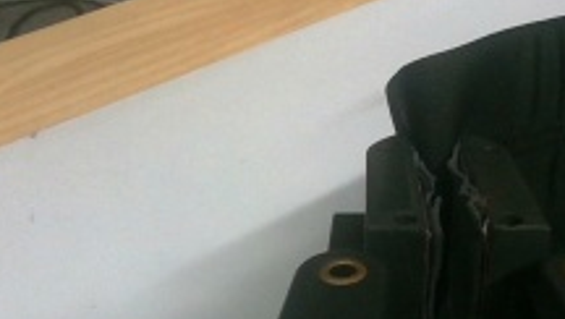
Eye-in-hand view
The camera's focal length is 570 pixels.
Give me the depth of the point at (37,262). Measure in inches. The depth is 8.5 inches.
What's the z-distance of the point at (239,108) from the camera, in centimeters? I'd say 25.0 centimeters.
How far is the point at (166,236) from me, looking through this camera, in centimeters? The point at (166,236) sits about 21.5 centimeters away.
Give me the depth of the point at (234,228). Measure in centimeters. Around 21.3 centimeters.
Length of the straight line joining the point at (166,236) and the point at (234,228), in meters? That's roughly 0.025 meters.
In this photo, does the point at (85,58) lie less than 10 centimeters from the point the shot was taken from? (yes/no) No
